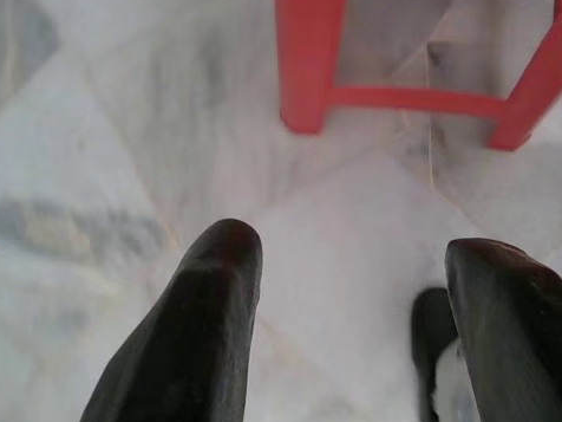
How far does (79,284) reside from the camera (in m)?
0.697

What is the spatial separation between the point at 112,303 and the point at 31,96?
1.115 ft

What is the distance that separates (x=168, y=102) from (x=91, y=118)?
0.387 ft

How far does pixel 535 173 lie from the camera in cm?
63.1

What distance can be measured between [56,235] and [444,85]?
596 mm

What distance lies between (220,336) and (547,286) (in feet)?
0.162

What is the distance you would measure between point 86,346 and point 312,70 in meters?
0.485

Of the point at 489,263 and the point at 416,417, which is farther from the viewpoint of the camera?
the point at 416,417

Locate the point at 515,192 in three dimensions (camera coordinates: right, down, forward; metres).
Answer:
(0.321, -0.026, 0.630)

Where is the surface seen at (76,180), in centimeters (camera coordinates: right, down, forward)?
(-29.6, -4.4, 72.0)

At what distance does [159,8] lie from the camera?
0.751 meters

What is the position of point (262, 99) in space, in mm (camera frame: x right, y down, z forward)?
(-25, -160, 695)

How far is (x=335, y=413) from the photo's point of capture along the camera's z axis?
0.622m

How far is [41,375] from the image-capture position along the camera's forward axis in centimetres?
68.7

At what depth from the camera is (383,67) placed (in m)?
0.681

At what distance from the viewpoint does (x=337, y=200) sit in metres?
0.661

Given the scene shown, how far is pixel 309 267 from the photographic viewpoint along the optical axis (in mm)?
654

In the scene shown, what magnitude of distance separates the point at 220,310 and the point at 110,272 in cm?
66.6

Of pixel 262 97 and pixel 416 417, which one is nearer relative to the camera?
pixel 416 417

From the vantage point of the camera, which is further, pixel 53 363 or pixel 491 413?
pixel 53 363

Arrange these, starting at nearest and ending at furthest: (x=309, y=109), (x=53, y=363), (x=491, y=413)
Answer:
(x=491, y=413)
(x=309, y=109)
(x=53, y=363)

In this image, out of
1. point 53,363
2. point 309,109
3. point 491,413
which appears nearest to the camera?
point 491,413

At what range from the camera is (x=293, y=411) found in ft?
2.067
